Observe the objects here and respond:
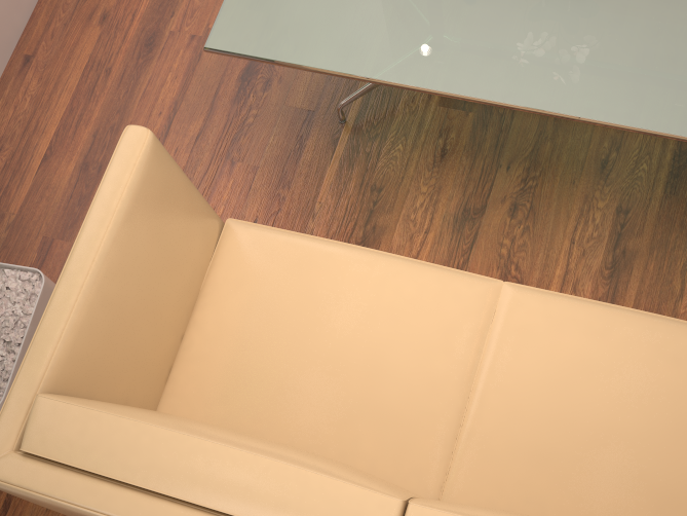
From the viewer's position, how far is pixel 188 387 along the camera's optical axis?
2284 millimetres

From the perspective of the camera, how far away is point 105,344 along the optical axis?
2.07 metres

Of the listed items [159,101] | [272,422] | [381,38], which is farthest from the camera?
[159,101]

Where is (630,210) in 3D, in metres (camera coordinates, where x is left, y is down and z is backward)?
(-0.86, -0.14, -2.72)

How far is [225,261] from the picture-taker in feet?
7.90

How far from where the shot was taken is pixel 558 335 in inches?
84.5

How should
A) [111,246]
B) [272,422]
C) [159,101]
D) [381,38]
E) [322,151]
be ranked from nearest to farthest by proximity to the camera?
[111,246] < [272,422] < [381,38] < [322,151] < [159,101]

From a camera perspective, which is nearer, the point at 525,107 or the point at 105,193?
the point at 105,193

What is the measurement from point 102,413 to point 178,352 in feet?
1.76

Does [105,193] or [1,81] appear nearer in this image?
[105,193]

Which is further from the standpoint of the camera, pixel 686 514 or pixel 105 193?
pixel 105 193

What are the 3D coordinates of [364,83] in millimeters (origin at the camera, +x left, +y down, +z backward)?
(-71, -562, -3083)

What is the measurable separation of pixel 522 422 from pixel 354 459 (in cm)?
41

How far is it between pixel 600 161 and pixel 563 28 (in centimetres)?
58

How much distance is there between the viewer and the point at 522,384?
211cm

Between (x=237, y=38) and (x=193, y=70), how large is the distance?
748 millimetres

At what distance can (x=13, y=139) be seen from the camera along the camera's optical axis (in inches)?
128

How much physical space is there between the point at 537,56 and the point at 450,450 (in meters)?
1.01

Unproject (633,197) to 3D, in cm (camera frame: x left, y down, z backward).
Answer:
(-87, -18, -273)

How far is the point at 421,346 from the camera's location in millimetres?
2198

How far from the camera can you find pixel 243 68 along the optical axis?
10.5 feet

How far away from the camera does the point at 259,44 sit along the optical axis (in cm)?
250

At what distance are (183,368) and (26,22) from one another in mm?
1746
